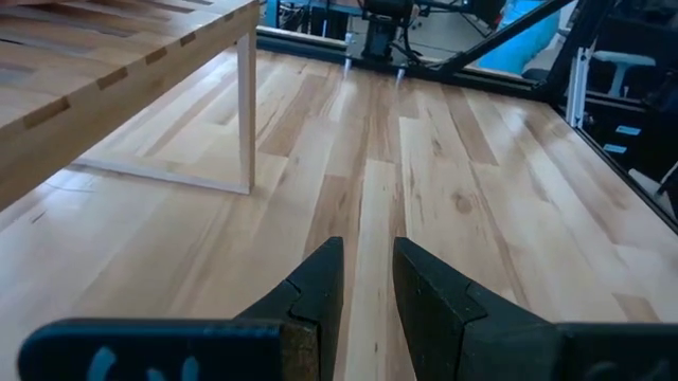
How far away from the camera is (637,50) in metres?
1.681

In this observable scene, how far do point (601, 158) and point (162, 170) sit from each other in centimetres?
61.0

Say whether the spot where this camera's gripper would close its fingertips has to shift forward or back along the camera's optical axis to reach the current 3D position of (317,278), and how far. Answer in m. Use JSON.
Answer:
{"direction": "back", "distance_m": 0.036}

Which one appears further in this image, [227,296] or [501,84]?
[501,84]

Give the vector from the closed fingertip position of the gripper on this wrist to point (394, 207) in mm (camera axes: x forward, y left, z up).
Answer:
(238, -44, 4)

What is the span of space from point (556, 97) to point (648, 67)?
1.445 metres

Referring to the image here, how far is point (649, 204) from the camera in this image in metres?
0.430

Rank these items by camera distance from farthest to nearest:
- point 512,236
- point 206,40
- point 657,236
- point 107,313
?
point 657,236
point 512,236
point 107,313
point 206,40

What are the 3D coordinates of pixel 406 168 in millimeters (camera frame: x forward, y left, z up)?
(412, -78, 30)

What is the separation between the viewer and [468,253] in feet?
1.020

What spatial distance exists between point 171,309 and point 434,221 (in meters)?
0.240

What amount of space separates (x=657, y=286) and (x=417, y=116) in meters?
0.352

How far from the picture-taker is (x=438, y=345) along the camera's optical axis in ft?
0.229

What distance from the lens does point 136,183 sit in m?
0.318

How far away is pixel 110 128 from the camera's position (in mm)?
113

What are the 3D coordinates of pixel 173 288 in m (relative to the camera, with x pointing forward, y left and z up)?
(0.238, 0.117, -0.066)

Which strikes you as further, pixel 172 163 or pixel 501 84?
pixel 501 84

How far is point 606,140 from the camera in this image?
718mm

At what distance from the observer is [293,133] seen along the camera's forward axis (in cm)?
43.8

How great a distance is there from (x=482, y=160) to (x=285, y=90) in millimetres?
314

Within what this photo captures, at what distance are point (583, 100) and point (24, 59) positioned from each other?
0.759 m

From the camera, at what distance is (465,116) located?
1.871 ft

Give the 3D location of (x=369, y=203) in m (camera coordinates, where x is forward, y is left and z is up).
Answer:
(0.346, -0.028, -0.010)

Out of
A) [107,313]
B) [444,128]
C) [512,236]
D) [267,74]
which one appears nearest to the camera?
[107,313]

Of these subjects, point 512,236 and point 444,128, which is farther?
point 444,128

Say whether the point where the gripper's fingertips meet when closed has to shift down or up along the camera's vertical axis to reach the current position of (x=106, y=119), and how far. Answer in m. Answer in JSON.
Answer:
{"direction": "up", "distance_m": 0.043}

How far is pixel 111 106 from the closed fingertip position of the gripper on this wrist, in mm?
98
